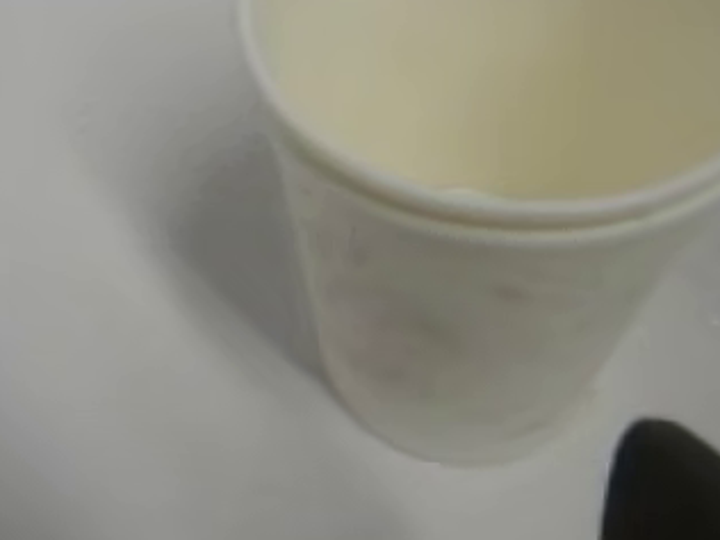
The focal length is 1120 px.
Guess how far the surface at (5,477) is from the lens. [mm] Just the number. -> 173
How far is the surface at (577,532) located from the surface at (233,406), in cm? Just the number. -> 5.5
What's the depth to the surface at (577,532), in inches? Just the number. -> 6.8
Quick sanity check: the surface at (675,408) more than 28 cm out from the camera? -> No.
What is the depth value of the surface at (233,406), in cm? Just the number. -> 18.3
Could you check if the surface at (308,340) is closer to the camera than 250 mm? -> Yes.
